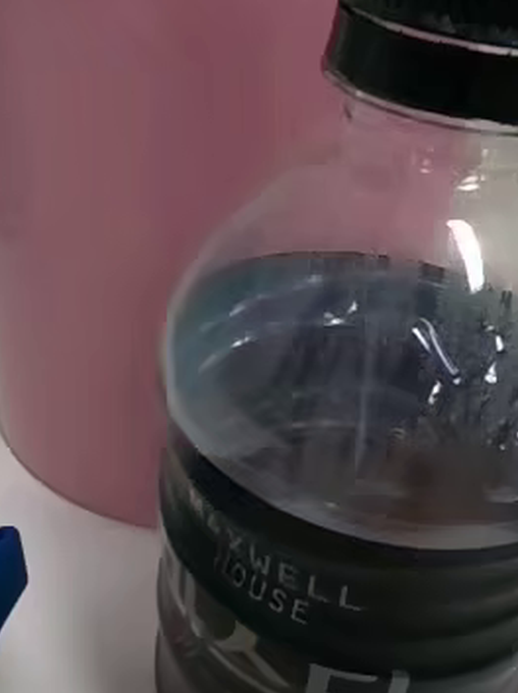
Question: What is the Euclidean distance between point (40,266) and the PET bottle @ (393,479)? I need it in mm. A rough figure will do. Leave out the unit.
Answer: 136

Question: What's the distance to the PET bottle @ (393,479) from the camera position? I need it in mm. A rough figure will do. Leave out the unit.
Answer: 87

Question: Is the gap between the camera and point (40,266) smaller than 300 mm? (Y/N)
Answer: Y

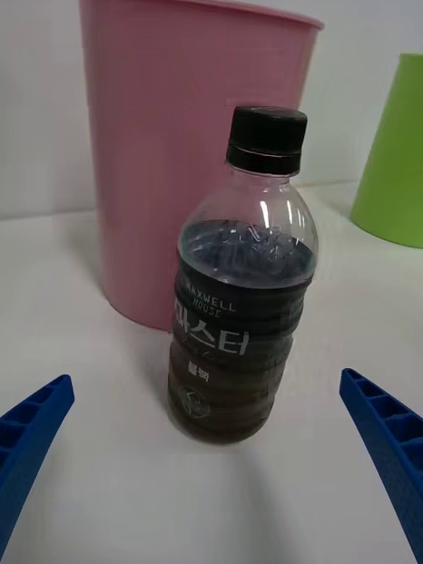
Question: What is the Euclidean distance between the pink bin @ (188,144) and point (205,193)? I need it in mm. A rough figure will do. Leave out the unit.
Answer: 32

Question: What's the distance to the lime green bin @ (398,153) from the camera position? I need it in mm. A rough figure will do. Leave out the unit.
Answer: 459

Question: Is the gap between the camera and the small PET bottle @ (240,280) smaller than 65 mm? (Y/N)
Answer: N

